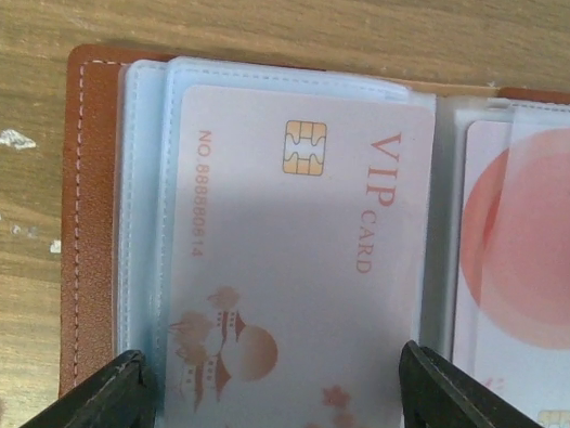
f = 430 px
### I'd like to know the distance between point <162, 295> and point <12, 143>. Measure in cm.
5.1 cm

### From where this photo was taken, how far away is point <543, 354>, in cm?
10.9 cm

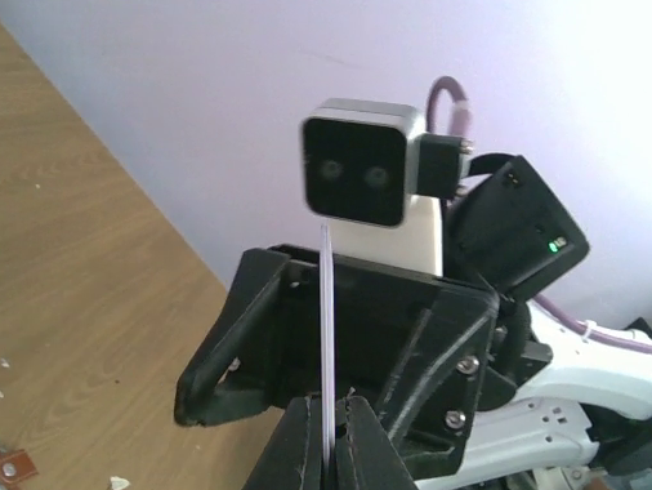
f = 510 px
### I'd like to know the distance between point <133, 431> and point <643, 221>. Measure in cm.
64.1 cm

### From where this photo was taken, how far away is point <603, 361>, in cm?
37.1 cm

